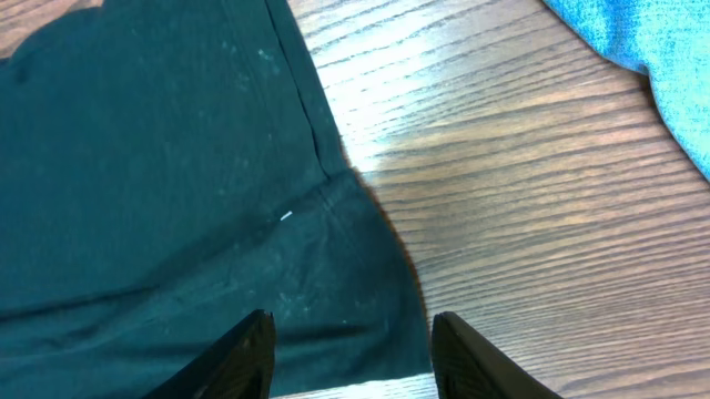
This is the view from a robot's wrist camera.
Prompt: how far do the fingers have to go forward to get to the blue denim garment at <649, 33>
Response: Approximately 10.3 centimeters

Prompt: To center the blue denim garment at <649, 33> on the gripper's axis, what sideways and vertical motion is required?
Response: Right 13.1 centimeters, up 7.2 centimeters

